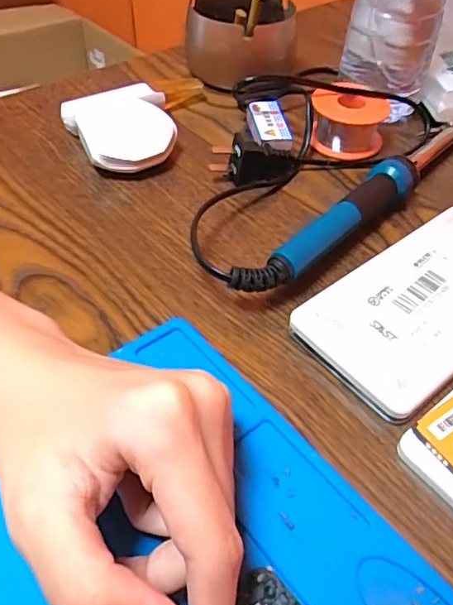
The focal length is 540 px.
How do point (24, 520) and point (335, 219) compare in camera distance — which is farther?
point (335, 219)

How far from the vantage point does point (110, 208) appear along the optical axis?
1.060 feet

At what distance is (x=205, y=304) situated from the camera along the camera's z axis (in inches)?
10.74

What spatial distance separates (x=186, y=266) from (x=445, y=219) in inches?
5.95

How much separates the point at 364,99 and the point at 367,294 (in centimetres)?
17.0

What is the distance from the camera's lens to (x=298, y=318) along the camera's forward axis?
25.2cm

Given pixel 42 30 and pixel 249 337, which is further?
pixel 42 30

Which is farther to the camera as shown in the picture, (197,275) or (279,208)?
(279,208)

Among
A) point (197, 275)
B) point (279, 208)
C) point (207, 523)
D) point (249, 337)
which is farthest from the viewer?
point (279, 208)

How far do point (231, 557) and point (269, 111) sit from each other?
0.300 metres

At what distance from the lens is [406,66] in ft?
1.216

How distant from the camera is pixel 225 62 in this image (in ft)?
1.425

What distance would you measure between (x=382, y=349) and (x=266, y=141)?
0.544 ft

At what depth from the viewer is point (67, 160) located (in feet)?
1.155

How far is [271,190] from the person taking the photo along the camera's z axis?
1.096 ft

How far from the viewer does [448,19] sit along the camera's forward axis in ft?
1.396

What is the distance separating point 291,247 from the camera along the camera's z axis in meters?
0.267

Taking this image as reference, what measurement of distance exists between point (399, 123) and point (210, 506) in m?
0.344

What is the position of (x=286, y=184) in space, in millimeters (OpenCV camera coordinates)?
(38, -75, 341)

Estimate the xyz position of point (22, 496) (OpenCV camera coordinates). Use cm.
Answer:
(-5.5, 5.3, 15.0)

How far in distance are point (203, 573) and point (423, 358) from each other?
14.5cm

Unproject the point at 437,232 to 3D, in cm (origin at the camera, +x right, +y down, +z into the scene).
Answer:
(11.9, -4.0, 29.4)

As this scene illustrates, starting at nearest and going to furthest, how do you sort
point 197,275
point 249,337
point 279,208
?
point 249,337, point 197,275, point 279,208
